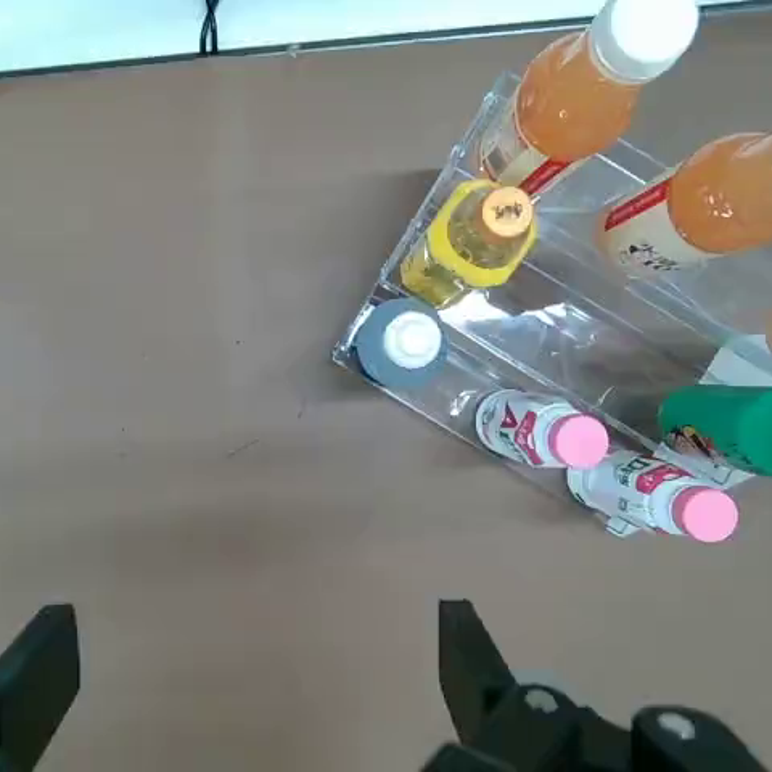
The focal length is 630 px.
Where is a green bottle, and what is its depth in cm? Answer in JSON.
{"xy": [748, 427], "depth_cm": 43.6}
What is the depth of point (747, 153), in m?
0.306
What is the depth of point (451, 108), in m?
0.643
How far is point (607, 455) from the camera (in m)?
0.581
